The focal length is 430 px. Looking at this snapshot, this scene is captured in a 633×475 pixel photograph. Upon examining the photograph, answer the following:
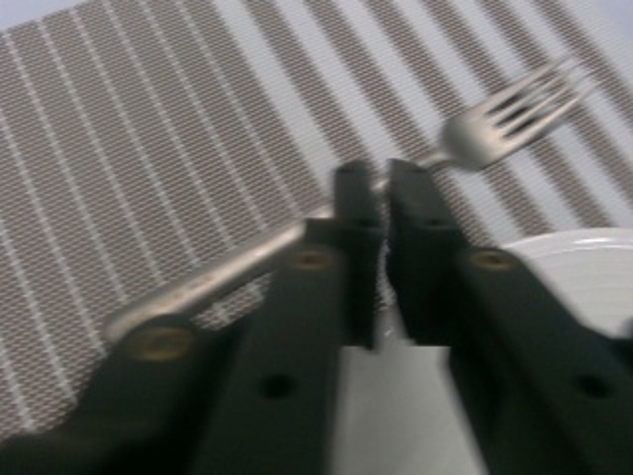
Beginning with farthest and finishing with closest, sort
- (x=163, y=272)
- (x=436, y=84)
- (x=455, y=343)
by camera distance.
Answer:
(x=436, y=84) > (x=163, y=272) > (x=455, y=343)

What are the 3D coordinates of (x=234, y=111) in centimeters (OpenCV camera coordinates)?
(-3.0, -4.6, 16.0)

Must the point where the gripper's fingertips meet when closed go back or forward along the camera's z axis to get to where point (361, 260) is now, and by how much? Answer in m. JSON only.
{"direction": "back", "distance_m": 0.022}

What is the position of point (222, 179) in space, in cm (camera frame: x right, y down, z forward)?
(-3.2, -2.0, 15.3)

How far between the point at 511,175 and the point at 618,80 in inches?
2.68

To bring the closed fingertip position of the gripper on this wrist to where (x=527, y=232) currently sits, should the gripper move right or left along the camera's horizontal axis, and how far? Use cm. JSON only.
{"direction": "right", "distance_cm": 6.3}

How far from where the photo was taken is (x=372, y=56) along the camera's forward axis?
0.550 ft

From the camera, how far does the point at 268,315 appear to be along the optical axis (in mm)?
66

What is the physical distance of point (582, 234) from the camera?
111mm

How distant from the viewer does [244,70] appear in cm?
16.5

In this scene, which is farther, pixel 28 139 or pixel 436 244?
pixel 28 139

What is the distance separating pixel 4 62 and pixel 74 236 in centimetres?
7.3

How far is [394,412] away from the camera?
0.359ft

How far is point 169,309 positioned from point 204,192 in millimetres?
41

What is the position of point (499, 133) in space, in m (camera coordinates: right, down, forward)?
(0.070, -0.039, 0.158)

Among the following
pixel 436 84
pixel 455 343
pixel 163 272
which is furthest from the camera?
pixel 436 84

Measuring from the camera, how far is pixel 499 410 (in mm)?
63

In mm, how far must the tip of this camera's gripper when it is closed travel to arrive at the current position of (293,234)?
45

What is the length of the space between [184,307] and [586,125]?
164mm

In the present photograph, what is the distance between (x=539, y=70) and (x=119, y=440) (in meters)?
0.187

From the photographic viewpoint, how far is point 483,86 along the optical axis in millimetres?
165

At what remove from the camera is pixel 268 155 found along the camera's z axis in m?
0.155

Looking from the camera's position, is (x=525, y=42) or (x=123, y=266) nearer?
(x=123, y=266)

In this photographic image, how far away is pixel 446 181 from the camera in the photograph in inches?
6.04

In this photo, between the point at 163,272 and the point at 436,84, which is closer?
the point at 163,272

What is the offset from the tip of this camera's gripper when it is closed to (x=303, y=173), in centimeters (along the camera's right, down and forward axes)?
(-1.7, -1.8, 4.7)

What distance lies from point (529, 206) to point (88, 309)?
6.04 inches
